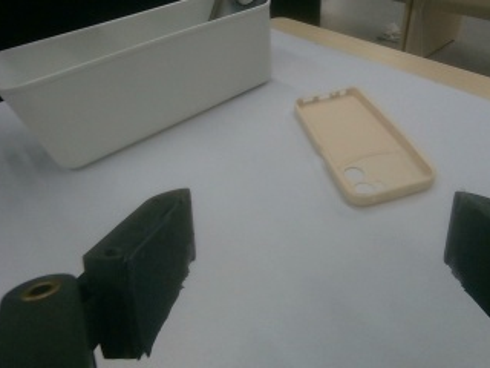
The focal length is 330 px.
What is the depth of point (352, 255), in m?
0.24
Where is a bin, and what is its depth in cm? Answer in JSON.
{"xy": [140, 69], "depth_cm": 31.2}
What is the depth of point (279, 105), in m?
0.39
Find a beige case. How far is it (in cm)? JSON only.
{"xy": [359, 141], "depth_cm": 33.4}
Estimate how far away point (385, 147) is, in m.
0.32
